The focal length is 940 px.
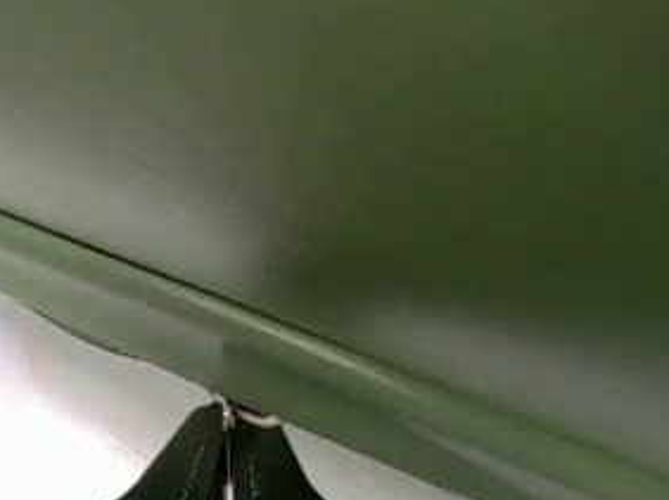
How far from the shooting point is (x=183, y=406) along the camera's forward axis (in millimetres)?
240

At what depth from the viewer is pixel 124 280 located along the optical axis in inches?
6.61

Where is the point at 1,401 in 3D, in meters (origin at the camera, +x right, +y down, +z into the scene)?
(-0.093, 0.042, 0.253)

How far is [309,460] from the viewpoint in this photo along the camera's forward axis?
0.231 meters

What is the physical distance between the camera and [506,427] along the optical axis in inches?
6.00

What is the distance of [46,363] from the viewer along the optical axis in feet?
0.830

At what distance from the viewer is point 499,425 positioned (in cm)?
15.2

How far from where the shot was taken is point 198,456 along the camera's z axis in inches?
4.57

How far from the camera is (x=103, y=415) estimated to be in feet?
0.801

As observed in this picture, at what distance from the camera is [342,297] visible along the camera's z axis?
138 millimetres

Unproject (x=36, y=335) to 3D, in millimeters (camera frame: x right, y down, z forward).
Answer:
(-83, 24, 256)
